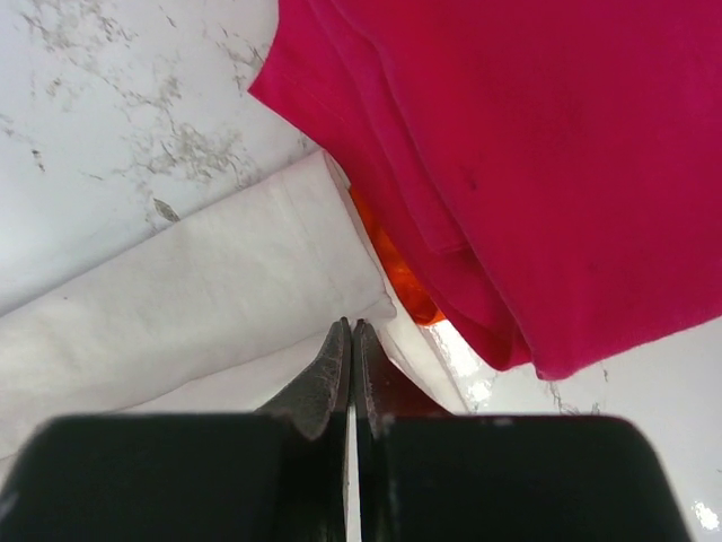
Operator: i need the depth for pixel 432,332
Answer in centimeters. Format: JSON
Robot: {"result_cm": 20.7}
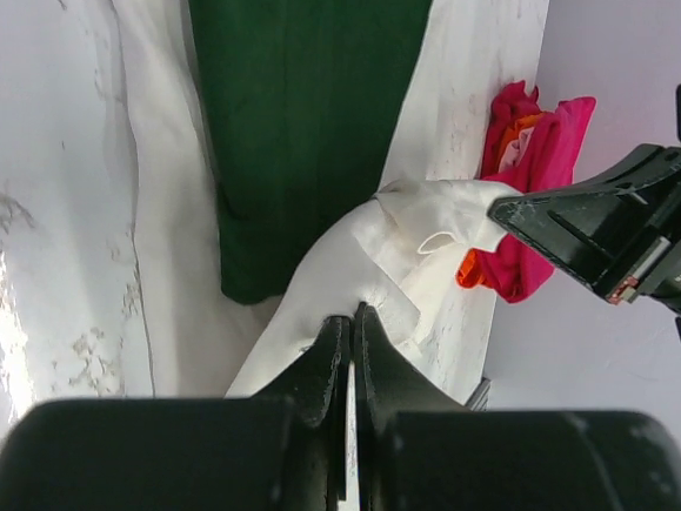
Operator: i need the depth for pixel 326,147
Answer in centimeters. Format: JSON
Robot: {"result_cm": 24.7}
